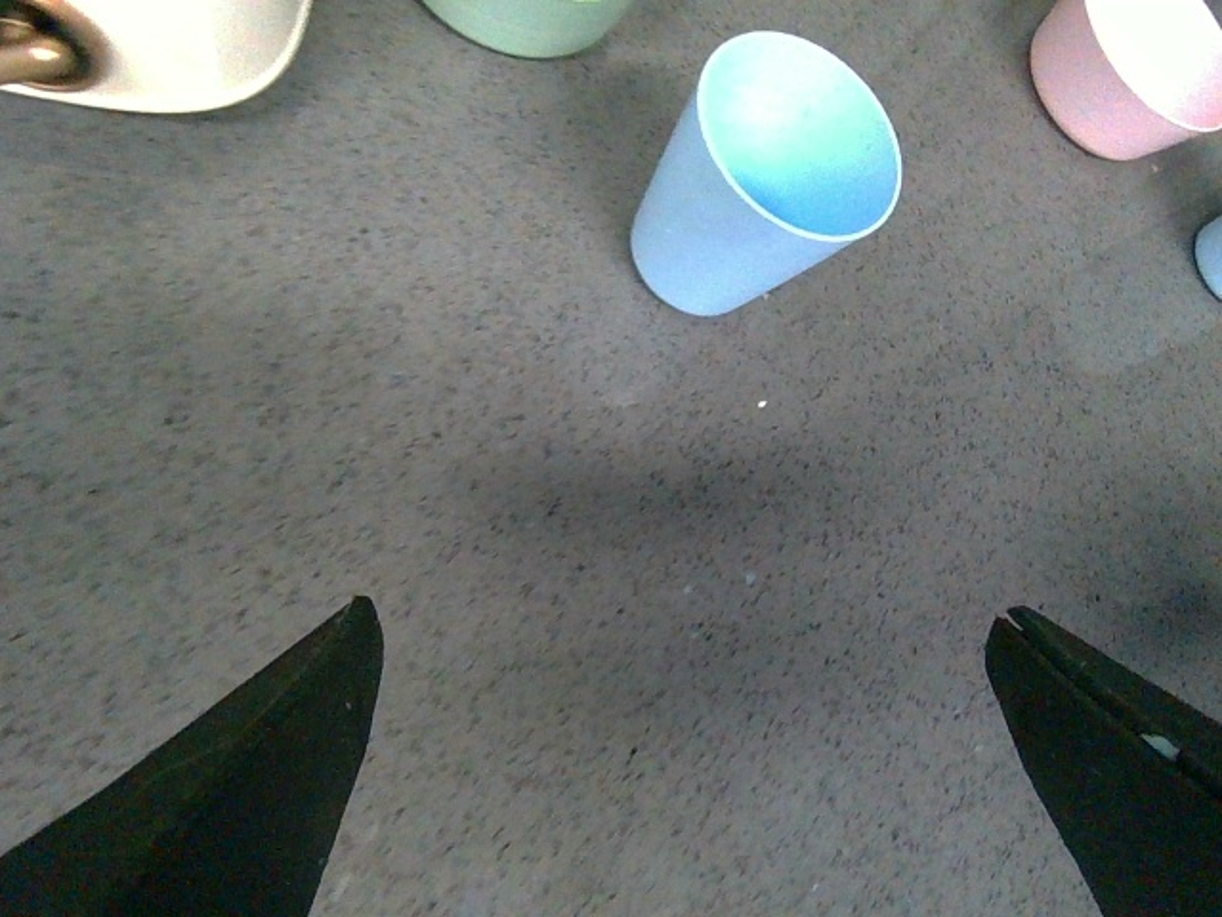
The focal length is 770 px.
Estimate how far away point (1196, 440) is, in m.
0.404
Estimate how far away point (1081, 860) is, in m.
0.085
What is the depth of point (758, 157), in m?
0.291
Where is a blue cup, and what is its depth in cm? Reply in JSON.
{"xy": [778, 170], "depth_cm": 29.2}
